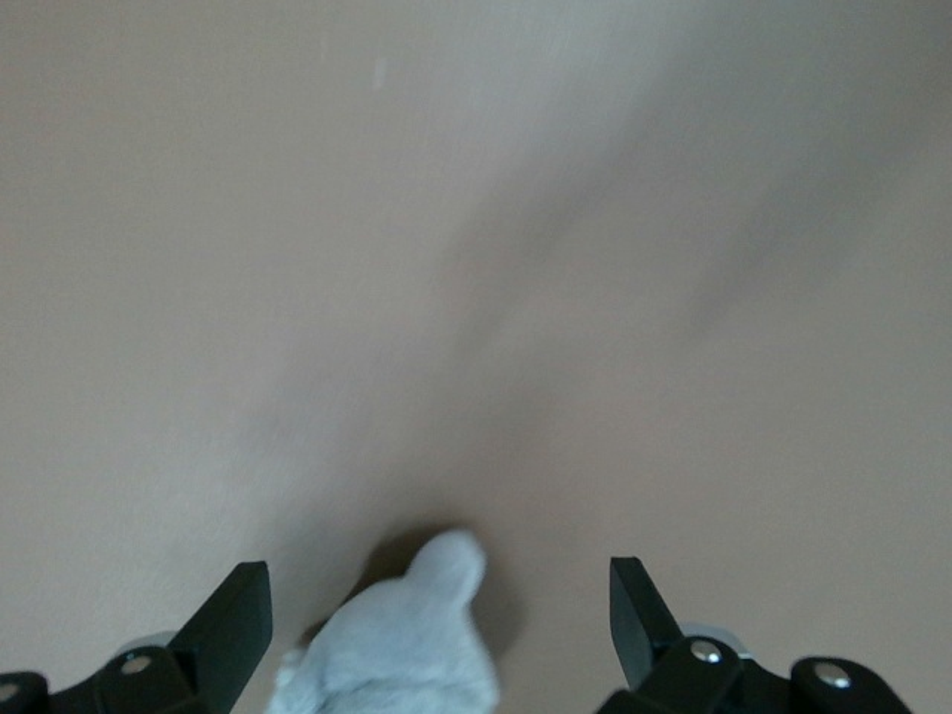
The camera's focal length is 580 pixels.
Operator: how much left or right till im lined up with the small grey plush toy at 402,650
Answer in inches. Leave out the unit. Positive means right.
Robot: -0.8
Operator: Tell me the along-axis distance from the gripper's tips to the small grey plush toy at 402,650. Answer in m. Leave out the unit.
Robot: 0.073
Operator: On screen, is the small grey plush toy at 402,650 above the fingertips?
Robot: no
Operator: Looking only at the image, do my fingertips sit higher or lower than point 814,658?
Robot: higher
